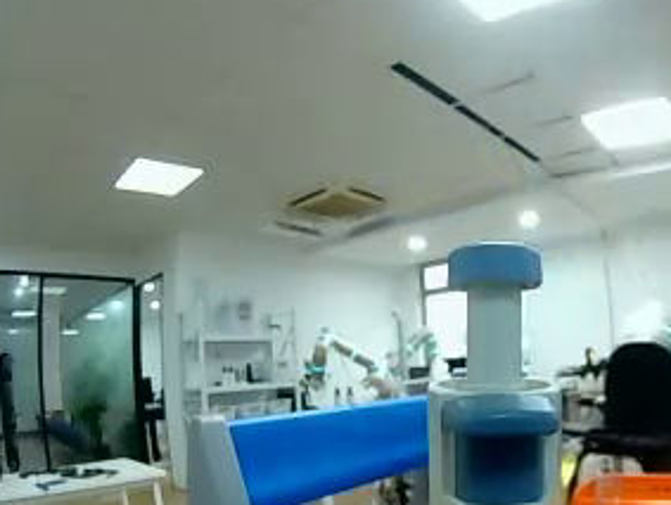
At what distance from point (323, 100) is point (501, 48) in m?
1.077

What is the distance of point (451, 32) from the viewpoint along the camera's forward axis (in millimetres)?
2305

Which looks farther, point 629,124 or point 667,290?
point 667,290

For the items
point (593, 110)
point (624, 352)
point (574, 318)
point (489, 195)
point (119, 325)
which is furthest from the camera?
point (119, 325)

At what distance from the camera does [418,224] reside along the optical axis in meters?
5.099

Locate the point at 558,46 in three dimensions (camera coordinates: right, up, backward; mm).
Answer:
(1061, 1131, -2306)

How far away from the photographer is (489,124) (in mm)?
3219

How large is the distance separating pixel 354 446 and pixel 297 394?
5018mm

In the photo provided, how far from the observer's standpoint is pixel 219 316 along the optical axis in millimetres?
5036

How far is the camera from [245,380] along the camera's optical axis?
496.4cm

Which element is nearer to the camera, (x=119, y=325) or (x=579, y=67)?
(x=579, y=67)

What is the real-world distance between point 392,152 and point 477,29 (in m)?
1.480

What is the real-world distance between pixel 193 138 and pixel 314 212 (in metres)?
1.785

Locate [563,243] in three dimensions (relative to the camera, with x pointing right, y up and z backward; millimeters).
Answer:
(2658, 164, -5534)

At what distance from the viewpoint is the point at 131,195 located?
411.2 cm

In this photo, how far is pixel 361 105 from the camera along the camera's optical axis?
3016mm

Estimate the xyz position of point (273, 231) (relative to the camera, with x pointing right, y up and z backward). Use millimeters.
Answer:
(-657, 235, -5316)

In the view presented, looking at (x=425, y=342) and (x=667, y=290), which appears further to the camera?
(x=667, y=290)

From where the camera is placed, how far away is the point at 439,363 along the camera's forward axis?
11.624 feet

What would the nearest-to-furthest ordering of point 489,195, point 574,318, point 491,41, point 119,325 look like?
point 491,41 → point 489,195 → point 574,318 → point 119,325

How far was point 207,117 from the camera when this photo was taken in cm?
305.6

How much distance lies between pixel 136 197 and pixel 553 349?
4.733m

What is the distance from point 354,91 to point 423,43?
0.572 metres
